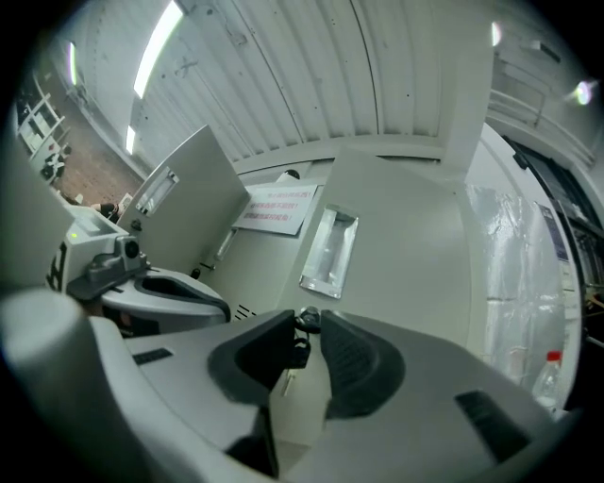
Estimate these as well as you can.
[request] Compute the norm of the vector from the spot at pixel (191, 200) to the spot at pixel (201, 269). Measure in mm.
[reply] 189 millimetres
[request] Is it the spot at pixel (191, 200) or the spot at pixel (201, 269) that's closer to the camera?
[reply] The spot at pixel (191, 200)
[request] Can you tell how far the spot at pixel (265, 151) is from the camera in mm?
[reply] 1505 millimetres
